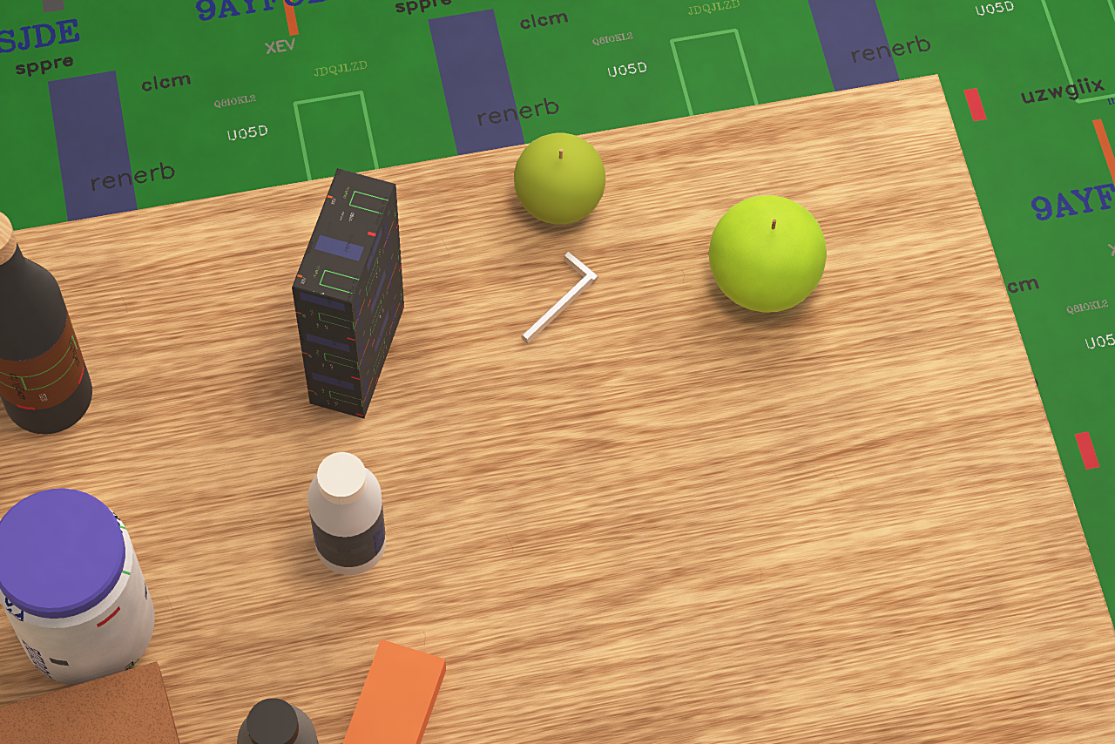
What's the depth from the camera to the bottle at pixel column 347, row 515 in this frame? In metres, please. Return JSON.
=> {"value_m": 1.58}
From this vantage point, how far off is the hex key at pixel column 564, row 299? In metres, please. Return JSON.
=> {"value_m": 1.75}
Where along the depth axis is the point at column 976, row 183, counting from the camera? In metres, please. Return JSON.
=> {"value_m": 2.53}
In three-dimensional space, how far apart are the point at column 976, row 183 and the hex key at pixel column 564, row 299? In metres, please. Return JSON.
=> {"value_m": 0.90}
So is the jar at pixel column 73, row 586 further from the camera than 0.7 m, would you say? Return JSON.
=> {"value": true}
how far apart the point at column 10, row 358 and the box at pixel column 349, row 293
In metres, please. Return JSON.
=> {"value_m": 0.22}
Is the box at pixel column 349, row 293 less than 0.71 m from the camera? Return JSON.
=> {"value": false}
